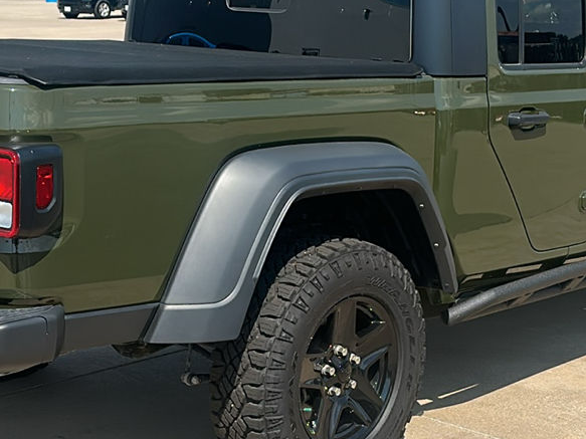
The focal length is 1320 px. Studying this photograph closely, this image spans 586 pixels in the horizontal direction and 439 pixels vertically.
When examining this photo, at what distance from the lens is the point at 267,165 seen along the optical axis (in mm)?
3849

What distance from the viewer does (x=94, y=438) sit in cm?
475

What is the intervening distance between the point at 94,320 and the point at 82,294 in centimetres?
9

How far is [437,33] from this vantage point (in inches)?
177

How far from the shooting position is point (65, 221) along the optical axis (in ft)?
11.3

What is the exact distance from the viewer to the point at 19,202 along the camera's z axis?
3304mm

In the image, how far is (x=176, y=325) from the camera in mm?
3761

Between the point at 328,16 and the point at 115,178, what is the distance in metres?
1.55

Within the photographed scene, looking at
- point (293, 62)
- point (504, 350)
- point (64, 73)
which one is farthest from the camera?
point (504, 350)

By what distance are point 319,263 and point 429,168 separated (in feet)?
2.09

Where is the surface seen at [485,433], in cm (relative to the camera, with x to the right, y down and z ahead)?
(71, 78, 486)

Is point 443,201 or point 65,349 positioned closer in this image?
point 65,349

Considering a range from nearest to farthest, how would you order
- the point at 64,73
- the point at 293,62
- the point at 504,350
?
1. the point at 64,73
2. the point at 293,62
3. the point at 504,350

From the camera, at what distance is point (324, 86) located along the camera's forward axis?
406cm

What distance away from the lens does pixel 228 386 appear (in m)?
3.96

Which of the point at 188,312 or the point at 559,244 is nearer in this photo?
the point at 188,312

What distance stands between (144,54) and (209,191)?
1.02m

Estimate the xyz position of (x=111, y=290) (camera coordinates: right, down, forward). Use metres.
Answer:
(-0.50, 0.19, 3.62)

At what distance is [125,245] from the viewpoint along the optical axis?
3.59 m

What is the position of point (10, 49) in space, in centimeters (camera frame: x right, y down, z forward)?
(-101, -61, 471)

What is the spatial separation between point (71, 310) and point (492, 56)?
6.26 ft

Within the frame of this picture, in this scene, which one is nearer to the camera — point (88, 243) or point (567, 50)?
point (88, 243)

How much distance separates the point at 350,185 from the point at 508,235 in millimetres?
1012
